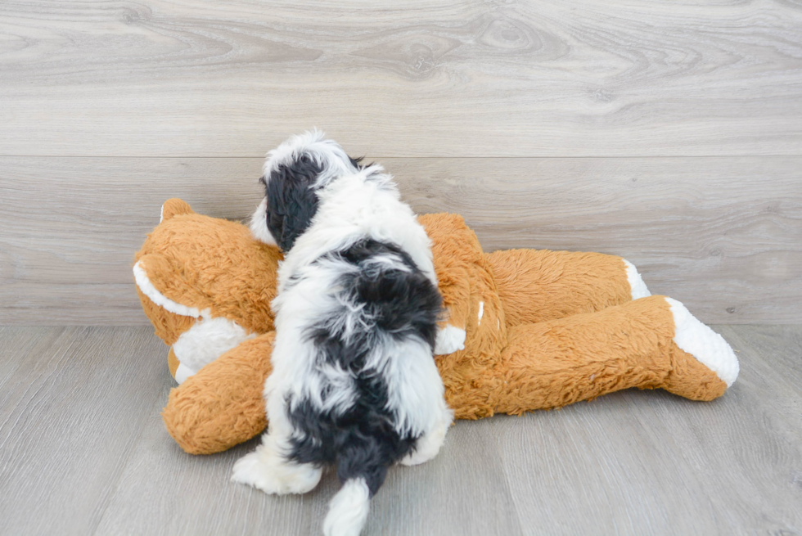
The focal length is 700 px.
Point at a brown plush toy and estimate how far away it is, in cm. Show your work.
Pixel: (485, 326)
Edge pixels: (146, 313), (723, 338)
Span in the image = √((723 - 146)² + (338 - 313)²) = 578 px
True span ≈ 52.0 cm
Distance = focal length × true span / span in the image = 700 × 52.0 / 578 = 63.0 cm
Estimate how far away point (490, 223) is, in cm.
75.5
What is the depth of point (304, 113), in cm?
70.1
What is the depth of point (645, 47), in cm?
69.6
